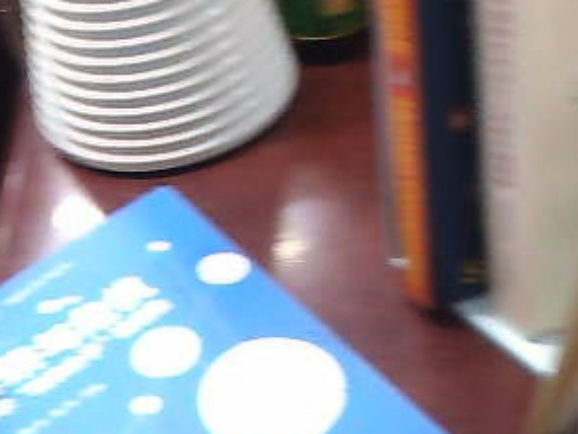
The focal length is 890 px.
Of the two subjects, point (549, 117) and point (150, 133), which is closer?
point (549, 117)

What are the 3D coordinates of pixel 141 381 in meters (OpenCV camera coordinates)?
(-0.068, 0.076, 0.403)

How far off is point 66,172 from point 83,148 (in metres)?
0.022

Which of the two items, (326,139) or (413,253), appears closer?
(413,253)

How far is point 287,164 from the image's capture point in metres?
0.522

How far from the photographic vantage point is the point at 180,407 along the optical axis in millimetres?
390

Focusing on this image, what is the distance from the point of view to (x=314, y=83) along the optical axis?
577 millimetres

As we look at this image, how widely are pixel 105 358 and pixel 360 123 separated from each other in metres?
0.217

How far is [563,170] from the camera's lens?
1.114ft

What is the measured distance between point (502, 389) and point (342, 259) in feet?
0.348

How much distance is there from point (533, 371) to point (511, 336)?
0.69 inches

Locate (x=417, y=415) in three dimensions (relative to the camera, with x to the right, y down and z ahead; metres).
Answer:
(0.052, 0.082, 0.373)

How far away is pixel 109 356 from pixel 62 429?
0.044 meters

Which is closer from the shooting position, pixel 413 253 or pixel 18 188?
pixel 413 253

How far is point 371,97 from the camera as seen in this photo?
22.01 inches

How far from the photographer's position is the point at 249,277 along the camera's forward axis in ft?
1.456

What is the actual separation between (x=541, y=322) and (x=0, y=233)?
0.971 feet

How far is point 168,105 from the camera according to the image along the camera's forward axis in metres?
0.506

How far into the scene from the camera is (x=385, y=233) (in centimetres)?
46.5

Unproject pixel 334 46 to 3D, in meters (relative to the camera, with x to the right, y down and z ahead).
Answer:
(0.028, -0.107, 0.579)

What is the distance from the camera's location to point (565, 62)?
1.022 ft
